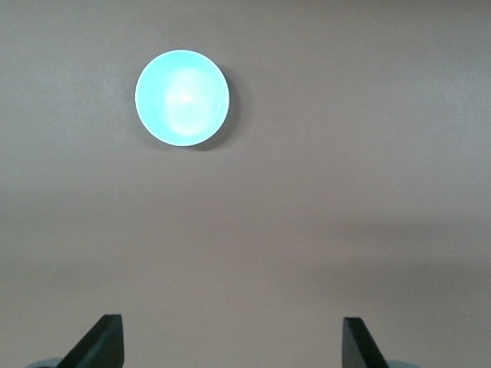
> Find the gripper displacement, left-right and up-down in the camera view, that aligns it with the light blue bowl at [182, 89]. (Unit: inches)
Left 3.6 inches, up 6.1 inches.
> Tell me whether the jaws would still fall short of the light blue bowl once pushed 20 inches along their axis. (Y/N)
N.
